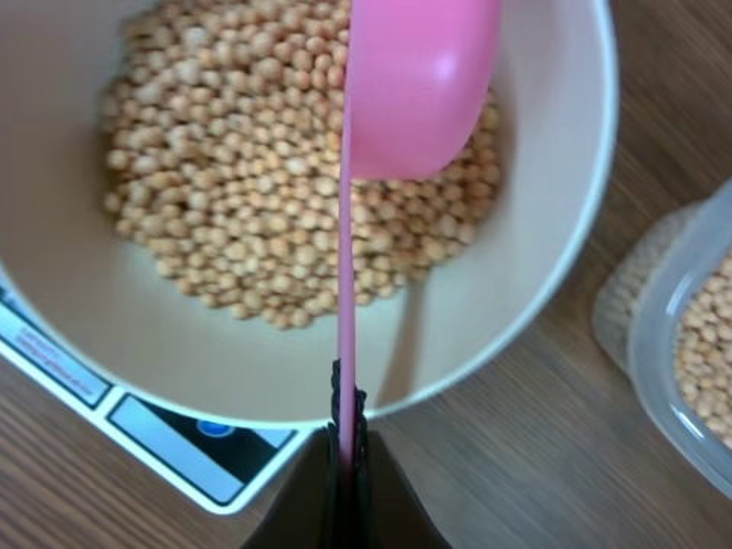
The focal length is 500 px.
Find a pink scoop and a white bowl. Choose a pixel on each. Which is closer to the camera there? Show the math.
Pink scoop: pixel (423, 40), depth ≈ 9.8 cm
White bowl: pixel (23, 54), depth ≈ 14.1 cm
Compare the depths: 9.8 < 14.1
Closer: pink scoop
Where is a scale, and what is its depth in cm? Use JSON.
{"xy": [220, 459], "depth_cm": 21.7}
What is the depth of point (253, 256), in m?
0.172
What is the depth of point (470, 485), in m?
0.243
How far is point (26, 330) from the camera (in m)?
0.208
